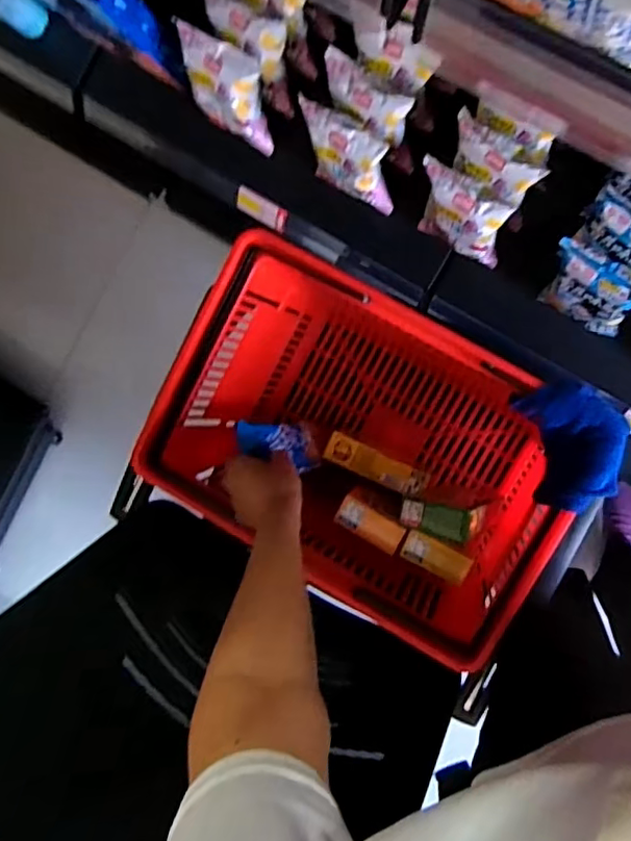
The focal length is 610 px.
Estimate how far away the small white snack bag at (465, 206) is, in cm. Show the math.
Opposite edges: (423, 160), (513, 213)
Actual size ≈ 15.0 cm
Apparent size = √((513 - 423)² + (213 - 160)²) = 104 px
Depth = focal length · actual size / apparent size = 610 · 15.0 / 104 = 88.0 cm
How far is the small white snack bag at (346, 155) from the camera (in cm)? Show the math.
Opposite edges: (299, 96), (389, 214)
Actual size ≈ 21.9 cm
Apparent size = √((389 - 299)² + (214 - 96)²) = 148 px
Depth = focal length · actual size / apparent size = 610 · 21.9 / 148 = 90.3 cm
